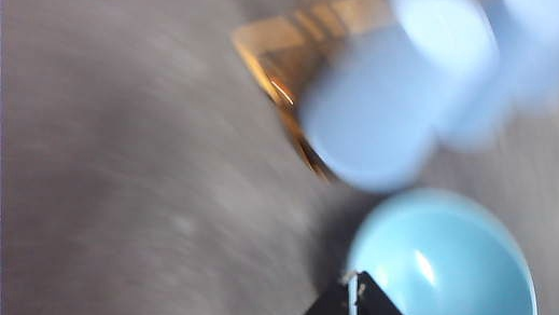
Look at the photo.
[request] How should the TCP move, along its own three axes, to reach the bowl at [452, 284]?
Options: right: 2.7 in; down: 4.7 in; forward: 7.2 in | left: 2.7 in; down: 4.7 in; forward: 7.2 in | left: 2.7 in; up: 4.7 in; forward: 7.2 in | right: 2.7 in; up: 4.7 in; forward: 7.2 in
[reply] right: 2.7 in; down: 4.7 in; forward: 7.2 in
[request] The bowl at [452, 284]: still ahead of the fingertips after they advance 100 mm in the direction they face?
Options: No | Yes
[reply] Yes
